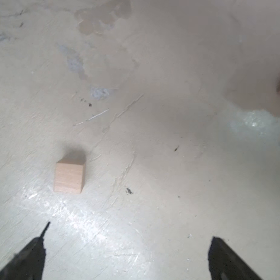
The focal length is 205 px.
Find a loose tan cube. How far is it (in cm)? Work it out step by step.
Position in the image: (69, 177)
Endpoints: (55, 175), (84, 177)
Apparent span = sqrt((84 - 55)^2 + (177 - 175)^2) = 29 px
Actual span: about 2.6 cm
Distance from the camera = focal length * actual span / apparent span = 205 * 2.6 / 29 = 18.4 cm
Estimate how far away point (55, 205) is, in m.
0.212
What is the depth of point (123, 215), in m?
0.218
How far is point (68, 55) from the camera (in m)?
0.207
